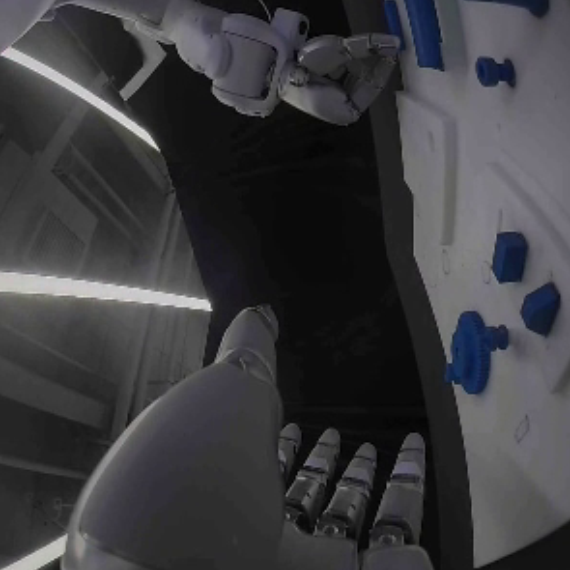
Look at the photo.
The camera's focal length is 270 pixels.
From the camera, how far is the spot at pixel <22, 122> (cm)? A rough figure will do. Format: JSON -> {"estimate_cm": 149}
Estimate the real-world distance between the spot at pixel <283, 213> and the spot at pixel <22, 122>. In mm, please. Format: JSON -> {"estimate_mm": 2428}
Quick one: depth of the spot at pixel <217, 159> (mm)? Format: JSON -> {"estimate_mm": 1370}
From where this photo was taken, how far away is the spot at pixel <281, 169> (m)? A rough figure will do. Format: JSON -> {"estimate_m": 1.27}
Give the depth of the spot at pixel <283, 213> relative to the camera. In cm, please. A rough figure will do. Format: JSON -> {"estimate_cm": 136}
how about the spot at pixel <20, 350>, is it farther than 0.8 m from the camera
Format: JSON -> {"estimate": true}
